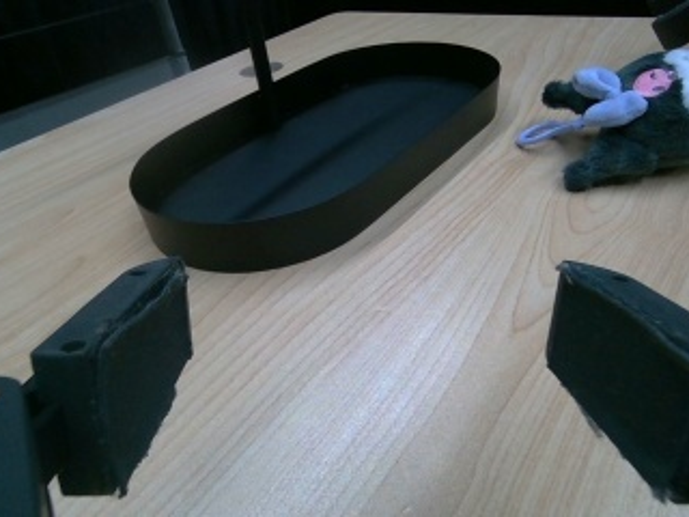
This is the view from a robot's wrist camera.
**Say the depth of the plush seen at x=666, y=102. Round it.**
Around 25 centimetres.

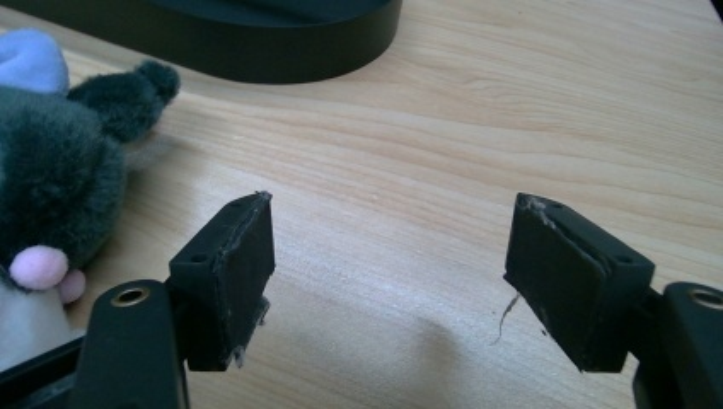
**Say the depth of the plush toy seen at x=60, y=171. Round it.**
Around 9 centimetres.

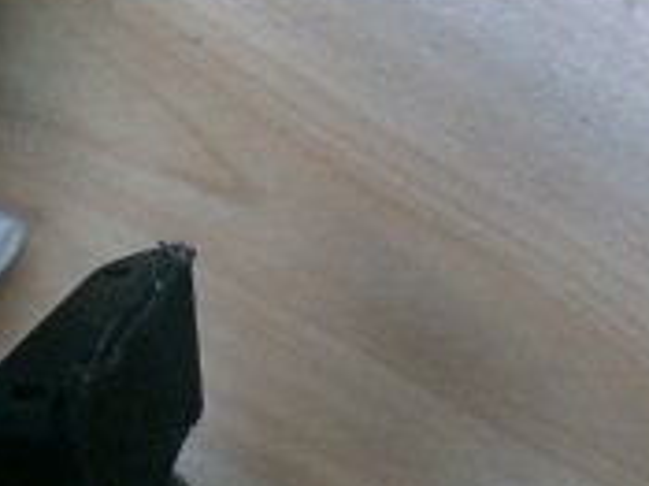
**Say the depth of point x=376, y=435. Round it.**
Around 14 centimetres.

